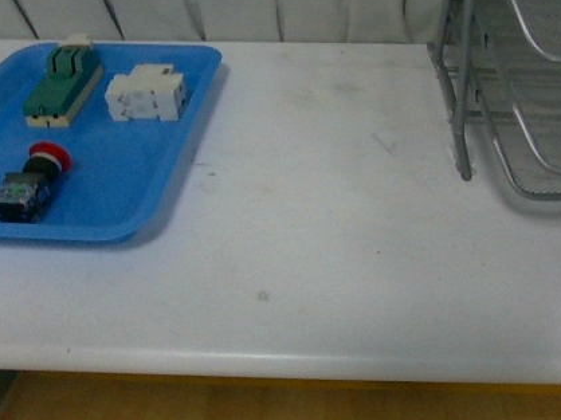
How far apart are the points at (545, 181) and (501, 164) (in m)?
0.04
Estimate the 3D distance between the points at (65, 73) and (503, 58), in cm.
47.4
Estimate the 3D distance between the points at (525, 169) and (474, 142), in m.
0.09
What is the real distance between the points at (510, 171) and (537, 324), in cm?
12.2
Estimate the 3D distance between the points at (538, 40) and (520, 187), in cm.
12.1
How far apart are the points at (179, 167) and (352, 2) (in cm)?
34.1
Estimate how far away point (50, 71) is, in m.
0.60
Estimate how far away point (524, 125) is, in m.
0.39
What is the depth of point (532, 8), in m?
0.44
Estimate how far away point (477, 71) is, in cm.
52.1
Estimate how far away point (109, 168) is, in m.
0.56
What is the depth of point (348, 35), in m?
0.73
